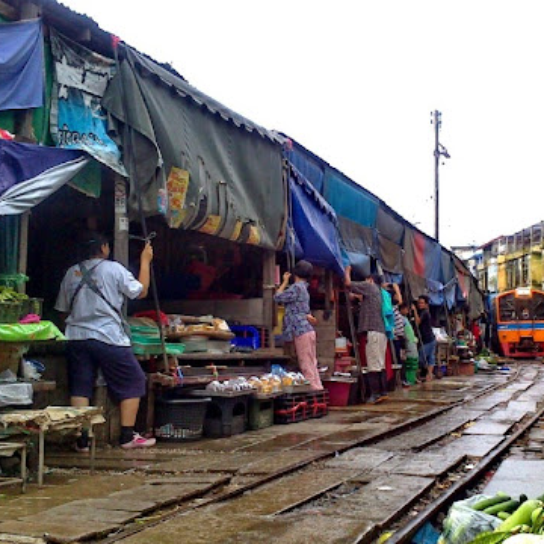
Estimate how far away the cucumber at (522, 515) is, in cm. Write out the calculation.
Edges: (503, 531), (538, 500)
Real size ≈ 24.0 cm
Apparent size = sqrt((538 - 503)^2 + (531 - 500)^2) = 47 px
Focal length ≈ 730 px
Distance from the camera = focal length * real size / apparent size = 730 * 24.0 / 47 = 372.8 cm
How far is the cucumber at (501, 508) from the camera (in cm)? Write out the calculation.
Edges: (482, 511), (519, 503)
Real size ≈ 20.9 cm
Apparent size = sqrt((519 - 482)^2 + (511 - 503)^2) = 38 px
Distance from the camera = focal length * real size / apparent size = 730 * 20.9 / 38 = 401.5 cm
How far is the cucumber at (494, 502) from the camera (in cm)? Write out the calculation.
Edges: (472, 508), (512, 498)
Real size ≈ 23.3 cm
Apparent size = sqrt((512 - 472)^2 + (508 - 498)^2) = 41 px
Distance from the camera = focal length * real size / apparent size = 730 * 23.3 / 41 = 414.9 cm
